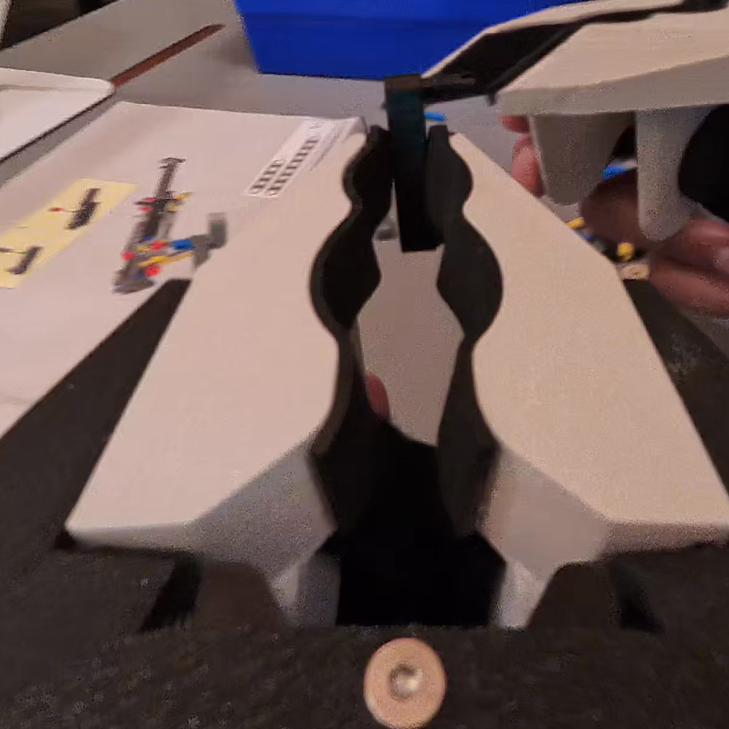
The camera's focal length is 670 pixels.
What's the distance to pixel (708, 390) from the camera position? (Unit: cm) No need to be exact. 8 cm
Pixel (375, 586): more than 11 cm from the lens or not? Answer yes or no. Yes
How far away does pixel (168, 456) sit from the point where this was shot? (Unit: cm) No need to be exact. 8 cm
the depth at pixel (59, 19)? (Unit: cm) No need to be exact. 283 cm
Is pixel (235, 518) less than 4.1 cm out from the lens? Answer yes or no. No
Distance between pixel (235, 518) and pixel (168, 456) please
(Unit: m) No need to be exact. 0.01 m
